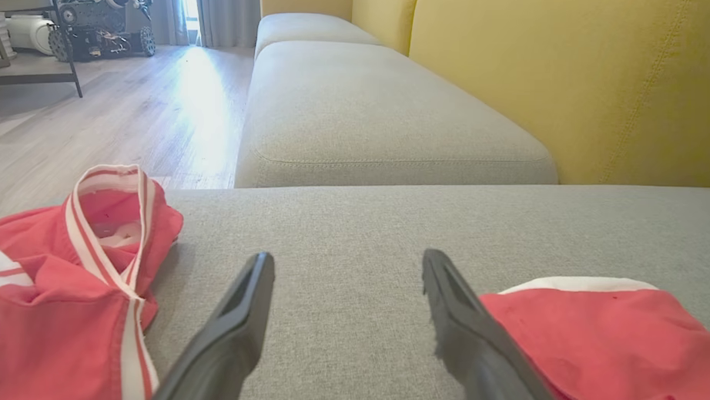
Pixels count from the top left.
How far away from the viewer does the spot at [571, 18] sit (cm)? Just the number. 71.4
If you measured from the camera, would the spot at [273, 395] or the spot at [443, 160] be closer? spot at [273, 395]
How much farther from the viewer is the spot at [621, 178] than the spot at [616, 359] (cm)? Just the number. 48.2
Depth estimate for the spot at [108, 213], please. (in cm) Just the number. 26.4
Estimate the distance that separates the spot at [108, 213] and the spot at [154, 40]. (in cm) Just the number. 360.4
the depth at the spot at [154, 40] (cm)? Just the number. 322.7
